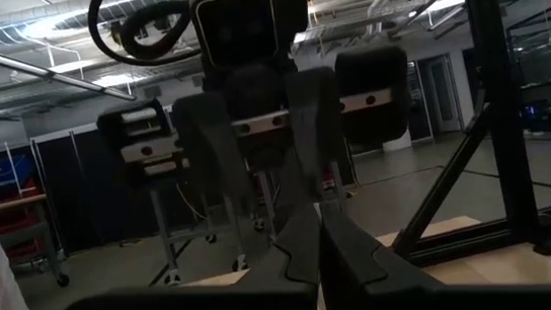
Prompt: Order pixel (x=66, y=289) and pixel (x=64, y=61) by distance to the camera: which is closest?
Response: pixel (x=66, y=289)

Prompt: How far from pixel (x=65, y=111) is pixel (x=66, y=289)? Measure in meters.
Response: around 2.66 metres

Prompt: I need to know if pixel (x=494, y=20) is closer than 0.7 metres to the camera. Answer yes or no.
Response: yes

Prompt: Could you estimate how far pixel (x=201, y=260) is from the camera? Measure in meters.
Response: around 3.01 metres

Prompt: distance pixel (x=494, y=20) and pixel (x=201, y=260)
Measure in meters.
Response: around 2.97 metres

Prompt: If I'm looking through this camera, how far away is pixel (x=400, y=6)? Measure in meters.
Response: around 4.82 metres

